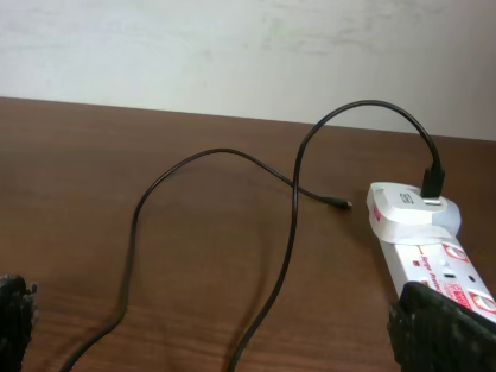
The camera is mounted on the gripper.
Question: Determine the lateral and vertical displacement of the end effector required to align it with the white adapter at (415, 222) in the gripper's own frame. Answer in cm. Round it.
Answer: right: 17, down: 12

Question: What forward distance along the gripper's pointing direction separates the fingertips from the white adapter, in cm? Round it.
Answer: 21

